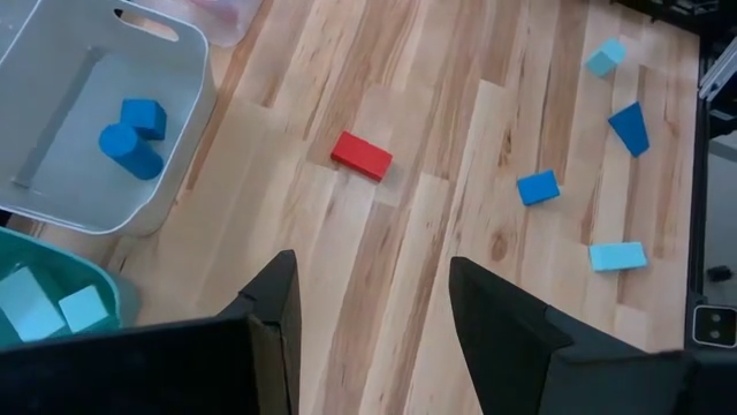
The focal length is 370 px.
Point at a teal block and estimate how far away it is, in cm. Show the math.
Location: (615, 257)
Edges: (590, 259), (644, 254)
Span in the image = √((644 - 590)² + (259 - 254)²) = 54 px
Physical span ≈ 6.0 cm
Depth = focal length × physical span / span in the image = 370 × 6.0 / 54 = 41.1 cm
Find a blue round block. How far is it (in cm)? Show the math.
Location: (123, 145)
Edges: (119, 164), (143, 139)
Span in the image = √((143 - 119)² + (164 - 139)²) = 35 px
Physical span ≈ 2.9 cm
Depth = focal length × physical span / span in the image = 370 × 2.9 / 35 = 30.7 cm
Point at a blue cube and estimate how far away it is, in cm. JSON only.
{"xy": [142, 113], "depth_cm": 34.8}
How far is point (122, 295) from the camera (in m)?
0.300
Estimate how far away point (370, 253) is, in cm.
39.0
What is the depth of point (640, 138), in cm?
48.2
